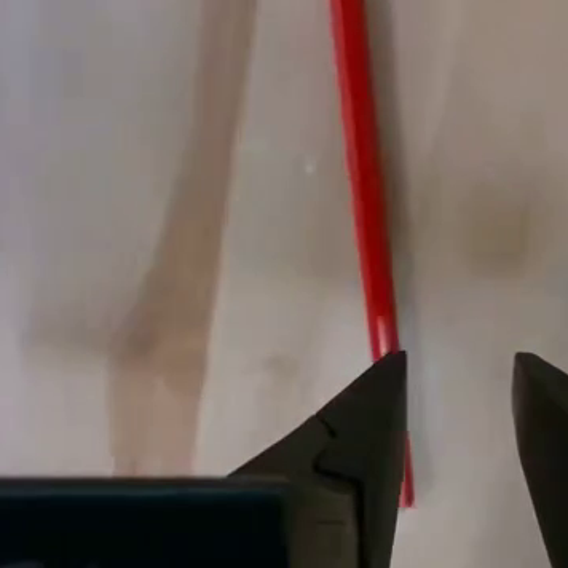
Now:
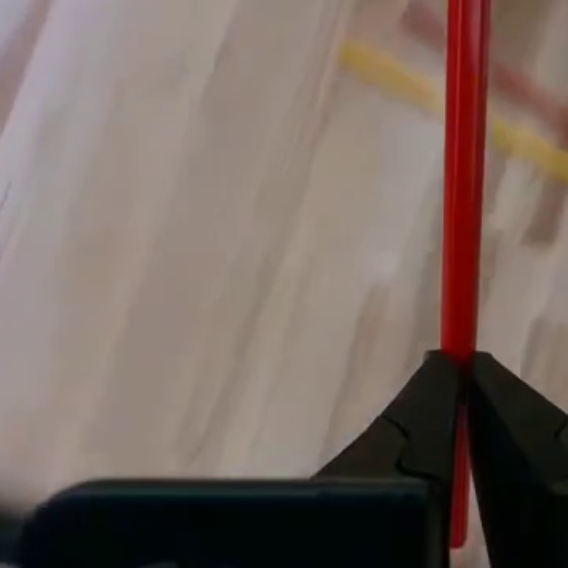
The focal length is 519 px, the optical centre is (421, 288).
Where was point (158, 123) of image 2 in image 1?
[491, 340]
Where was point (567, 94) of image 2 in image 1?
out of view
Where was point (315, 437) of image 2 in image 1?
out of view
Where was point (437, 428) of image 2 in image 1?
on the gripper
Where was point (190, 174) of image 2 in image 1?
hidden
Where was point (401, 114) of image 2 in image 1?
out of view
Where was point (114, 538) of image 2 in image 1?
on the gripper
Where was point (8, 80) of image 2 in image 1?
[189, 302]
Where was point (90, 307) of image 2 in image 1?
out of view
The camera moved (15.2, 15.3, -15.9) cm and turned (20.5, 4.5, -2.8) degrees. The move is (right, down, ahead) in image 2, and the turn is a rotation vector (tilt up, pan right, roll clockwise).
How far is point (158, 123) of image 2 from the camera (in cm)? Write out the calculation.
Match in image 1: (491, 340)
Lens distortion: small
With the camera's turn undone = (491, 340) rotated by (-20.5, -4.5, 2.8) degrees = (447, 545)
Disparity in y = 545 - 123 = 422 px
Pixels from centre = 545 - 288 = 257 px
Depth = (focal length × move down - pixels from centre × move ahead) / disparity = (519 × 15.3 - 257 × (-15.9)) / 422 = (7940.7 - (-4086.3)) / 422 = 12027 / 422 = 28.5 cm
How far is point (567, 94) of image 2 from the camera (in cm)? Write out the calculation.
Match in image 1: out of view, so can't triangulate
Depth ≈ 32.5 cm
